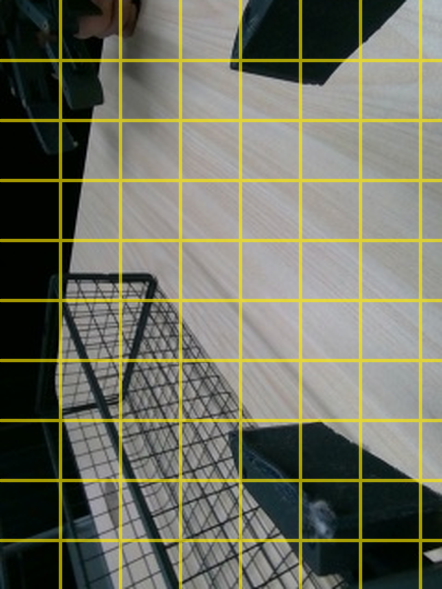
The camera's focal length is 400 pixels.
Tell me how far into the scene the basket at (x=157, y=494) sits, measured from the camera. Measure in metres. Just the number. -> 0.337
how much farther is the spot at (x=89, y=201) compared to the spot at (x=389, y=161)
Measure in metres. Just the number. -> 0.296
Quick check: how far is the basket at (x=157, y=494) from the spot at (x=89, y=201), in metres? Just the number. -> 0.309
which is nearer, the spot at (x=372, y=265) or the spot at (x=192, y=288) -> spot at (x=372, y=265)
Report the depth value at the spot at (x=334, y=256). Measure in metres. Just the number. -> 0.175
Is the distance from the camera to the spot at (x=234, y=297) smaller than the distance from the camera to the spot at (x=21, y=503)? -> yes
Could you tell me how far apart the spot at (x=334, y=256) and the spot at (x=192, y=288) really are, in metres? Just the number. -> 0.122
